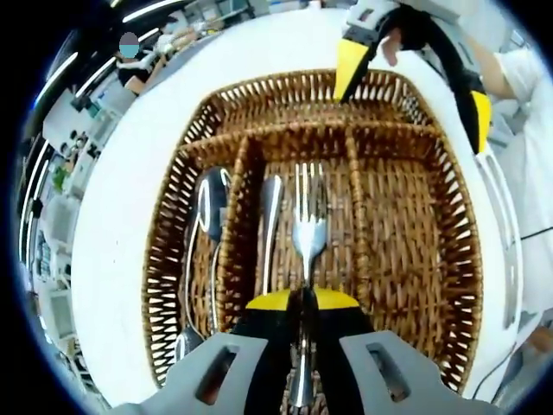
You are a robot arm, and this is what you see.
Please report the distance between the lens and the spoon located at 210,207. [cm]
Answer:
13.7 cm
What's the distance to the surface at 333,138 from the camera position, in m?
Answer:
0.136 m
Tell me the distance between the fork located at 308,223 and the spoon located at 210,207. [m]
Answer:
0.080 m
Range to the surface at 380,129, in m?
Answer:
0.120 m
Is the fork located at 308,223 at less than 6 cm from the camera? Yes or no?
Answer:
no
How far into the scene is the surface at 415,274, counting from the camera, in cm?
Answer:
11.4 cm
